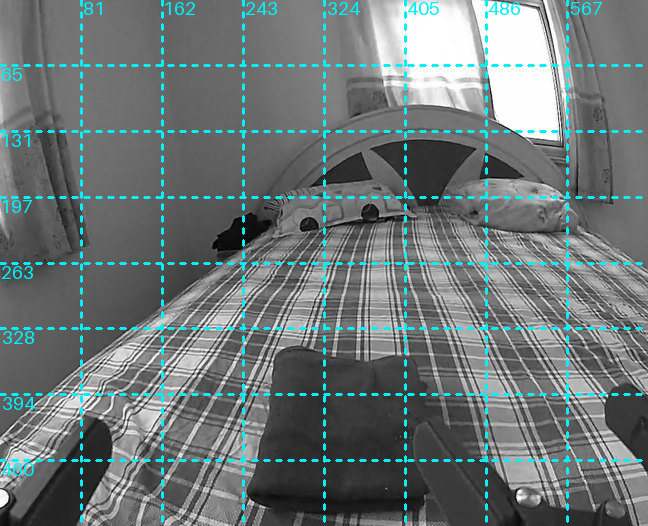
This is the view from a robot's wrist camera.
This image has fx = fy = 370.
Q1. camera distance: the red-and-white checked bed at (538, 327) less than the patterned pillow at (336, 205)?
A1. yes

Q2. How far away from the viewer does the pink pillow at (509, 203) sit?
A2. I'd estimate 1.40 m.

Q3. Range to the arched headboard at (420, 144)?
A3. 1.82 m from the camera.

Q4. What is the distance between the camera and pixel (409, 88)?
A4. It's roughly 1.78 m from the lens.

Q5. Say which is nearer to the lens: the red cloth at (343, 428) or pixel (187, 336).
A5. It looks like the red cloth at (343, 428) is nearer.

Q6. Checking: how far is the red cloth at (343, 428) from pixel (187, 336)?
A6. Just about 0.44 m.

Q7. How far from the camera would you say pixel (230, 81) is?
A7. Roughly 1.95 m.

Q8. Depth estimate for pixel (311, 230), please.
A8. The camera is 1.52 m from pixel (311, 230).

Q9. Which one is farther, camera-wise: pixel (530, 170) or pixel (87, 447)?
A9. It's pixel (530, 170).

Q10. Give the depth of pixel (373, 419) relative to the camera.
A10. Approximately 0.38 m.

